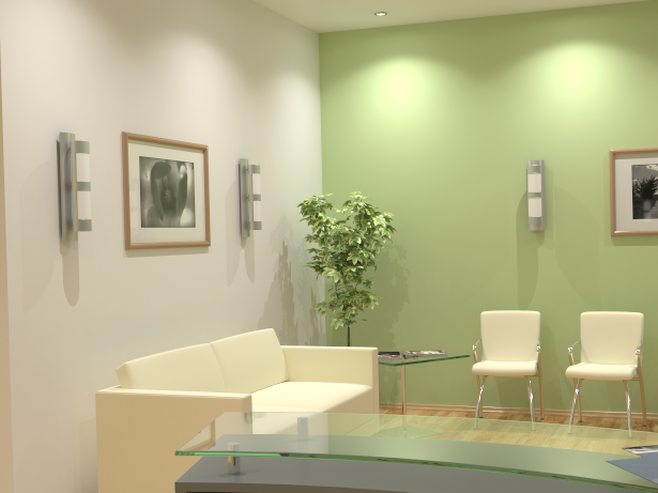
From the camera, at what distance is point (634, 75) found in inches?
296

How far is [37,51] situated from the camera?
4991 millimetres

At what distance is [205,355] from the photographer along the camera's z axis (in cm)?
585

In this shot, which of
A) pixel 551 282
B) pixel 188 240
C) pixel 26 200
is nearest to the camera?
pixel 26 200

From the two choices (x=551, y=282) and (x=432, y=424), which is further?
(x=551, y=282)

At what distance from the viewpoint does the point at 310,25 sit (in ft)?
26.9

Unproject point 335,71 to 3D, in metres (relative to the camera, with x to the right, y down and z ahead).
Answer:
(0.06, -1.56, 8.47)

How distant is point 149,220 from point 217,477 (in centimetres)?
422

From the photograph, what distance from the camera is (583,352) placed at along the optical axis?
24.4 ft

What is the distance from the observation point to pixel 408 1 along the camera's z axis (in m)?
7.40

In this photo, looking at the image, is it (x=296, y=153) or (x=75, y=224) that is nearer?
(x=75, y=224)

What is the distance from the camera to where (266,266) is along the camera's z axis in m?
7.46

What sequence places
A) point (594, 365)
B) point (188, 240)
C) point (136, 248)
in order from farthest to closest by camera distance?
point (594, 365) > point (188, 240) > point (136, 248)

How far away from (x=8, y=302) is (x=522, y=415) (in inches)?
181

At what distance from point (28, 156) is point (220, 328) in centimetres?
225

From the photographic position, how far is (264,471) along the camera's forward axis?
1.88 metres

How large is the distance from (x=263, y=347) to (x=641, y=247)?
3181mm

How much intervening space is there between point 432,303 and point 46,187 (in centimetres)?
401

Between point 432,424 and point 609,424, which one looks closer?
point 432,424

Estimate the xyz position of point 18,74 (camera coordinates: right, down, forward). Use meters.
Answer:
(-1.56, -0.87, 4.85)

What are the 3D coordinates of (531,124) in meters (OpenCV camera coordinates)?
(1.68, -1.01, 7.82)

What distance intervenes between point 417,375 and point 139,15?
3.98 m

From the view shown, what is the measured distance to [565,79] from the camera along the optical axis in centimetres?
771
